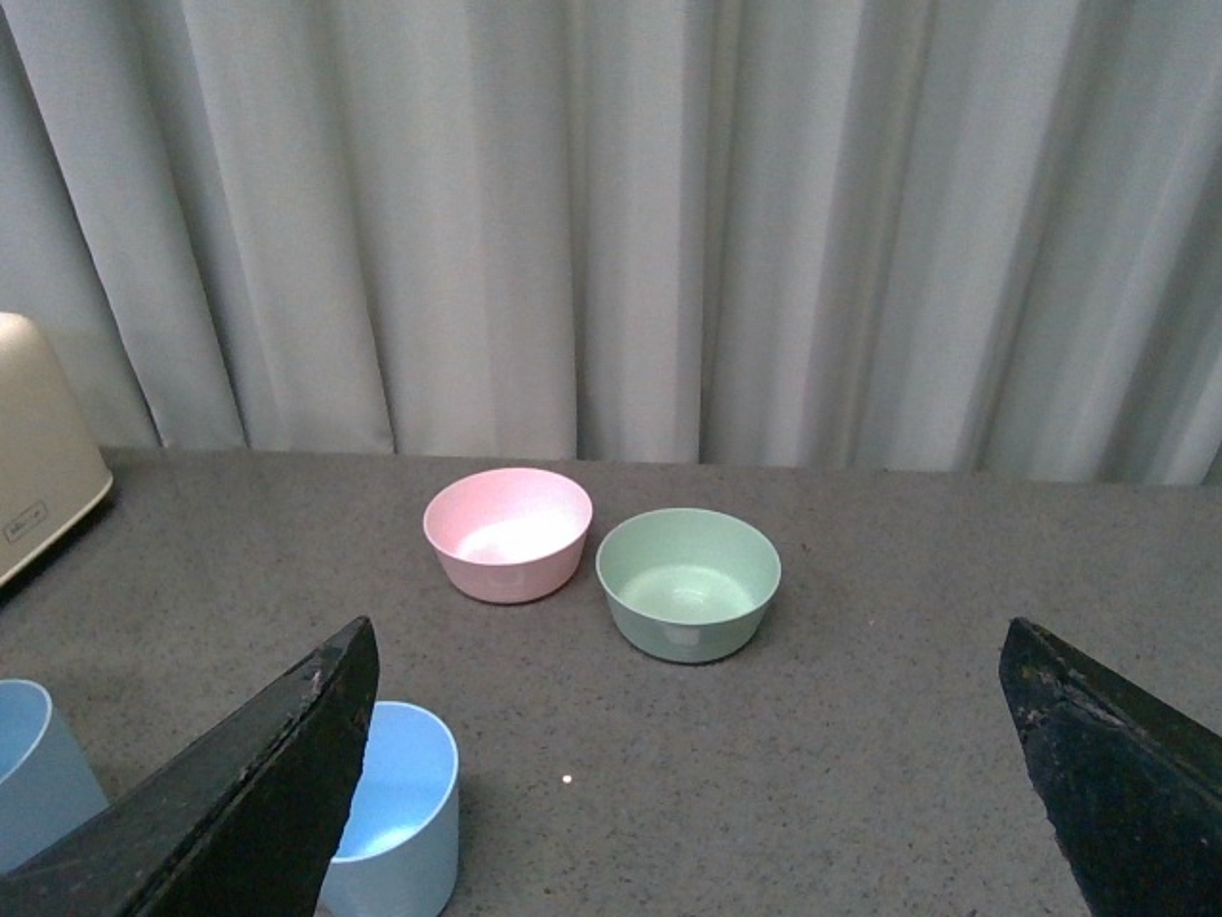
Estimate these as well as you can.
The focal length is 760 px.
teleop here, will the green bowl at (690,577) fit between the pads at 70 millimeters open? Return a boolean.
False

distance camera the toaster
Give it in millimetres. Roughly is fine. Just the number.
574

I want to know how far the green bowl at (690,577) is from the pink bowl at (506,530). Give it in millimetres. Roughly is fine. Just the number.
152

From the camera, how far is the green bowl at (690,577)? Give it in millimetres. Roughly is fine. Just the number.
544

